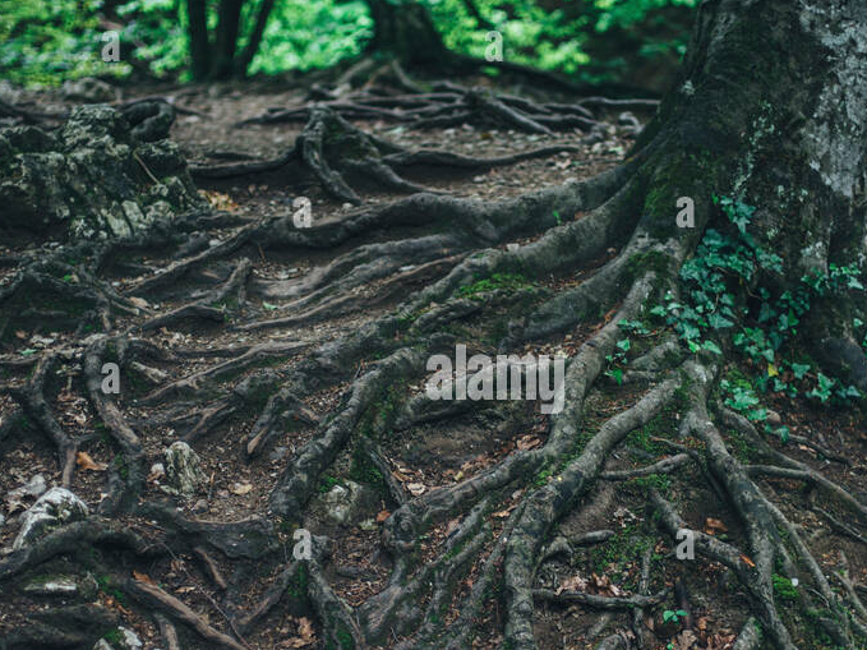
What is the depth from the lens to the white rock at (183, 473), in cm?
547.3
